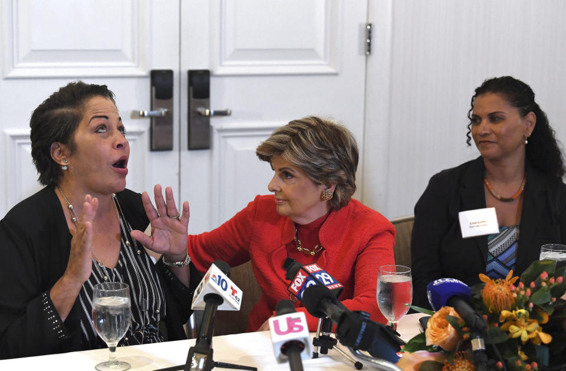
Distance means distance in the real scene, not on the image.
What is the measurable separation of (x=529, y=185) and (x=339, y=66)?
1313 mm

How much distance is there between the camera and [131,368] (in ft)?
5.47

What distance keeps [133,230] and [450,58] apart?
2.40 m

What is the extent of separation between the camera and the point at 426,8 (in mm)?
3891

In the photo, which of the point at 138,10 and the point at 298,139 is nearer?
the point at 298,139

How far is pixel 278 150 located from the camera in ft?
7.54

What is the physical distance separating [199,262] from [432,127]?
80.0 inches

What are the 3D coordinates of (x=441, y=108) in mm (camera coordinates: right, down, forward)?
(904, -440, 4008)

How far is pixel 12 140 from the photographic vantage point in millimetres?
3180

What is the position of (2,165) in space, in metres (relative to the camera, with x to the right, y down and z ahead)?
(-1.27, -0.09, 3.17)

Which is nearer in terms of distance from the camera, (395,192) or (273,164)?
(273,164)

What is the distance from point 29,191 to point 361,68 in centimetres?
182

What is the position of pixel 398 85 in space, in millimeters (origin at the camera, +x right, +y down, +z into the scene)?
(644, -554, 3916)

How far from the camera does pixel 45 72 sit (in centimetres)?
320

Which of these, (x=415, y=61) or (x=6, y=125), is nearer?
(x=6, y=125)

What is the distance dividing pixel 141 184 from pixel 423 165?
64.0 inches

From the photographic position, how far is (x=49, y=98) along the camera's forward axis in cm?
216

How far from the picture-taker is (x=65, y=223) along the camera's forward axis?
6.81 ft

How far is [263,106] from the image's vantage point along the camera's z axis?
3633mm

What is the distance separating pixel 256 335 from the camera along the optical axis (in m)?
1.90

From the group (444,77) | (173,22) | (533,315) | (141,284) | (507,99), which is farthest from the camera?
(444,77)

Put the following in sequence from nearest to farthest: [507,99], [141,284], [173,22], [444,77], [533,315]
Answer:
[533,315]
[141,284]
[507,99]
[173,22]
[444,77]

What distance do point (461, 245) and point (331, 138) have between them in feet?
2.73
